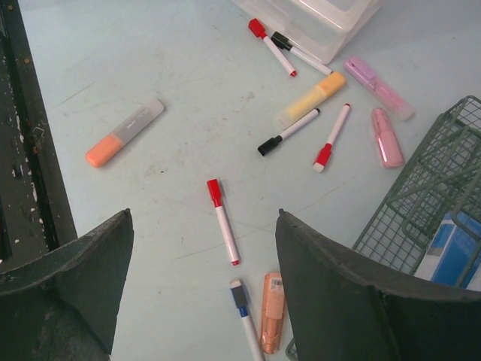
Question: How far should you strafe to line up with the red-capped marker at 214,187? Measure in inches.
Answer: It comes to 0.4 inches right.

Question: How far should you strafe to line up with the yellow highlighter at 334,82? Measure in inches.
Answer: It comes to 7.0 inches right.

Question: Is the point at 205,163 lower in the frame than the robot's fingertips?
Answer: No.

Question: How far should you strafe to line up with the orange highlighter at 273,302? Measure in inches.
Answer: It comes to 3.0 inches right.

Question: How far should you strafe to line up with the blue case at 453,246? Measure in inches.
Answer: It comes to 8.7 inches right.

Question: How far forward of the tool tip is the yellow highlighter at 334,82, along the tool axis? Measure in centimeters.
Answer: About 30.2 centimeters along the axis.

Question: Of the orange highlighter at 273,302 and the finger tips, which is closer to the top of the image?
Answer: The finger tips are nearer the top of the image than the orange highlighter at 273,302.

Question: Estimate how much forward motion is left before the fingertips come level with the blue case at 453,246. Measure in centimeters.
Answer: Approx. 5.2 centimeters.

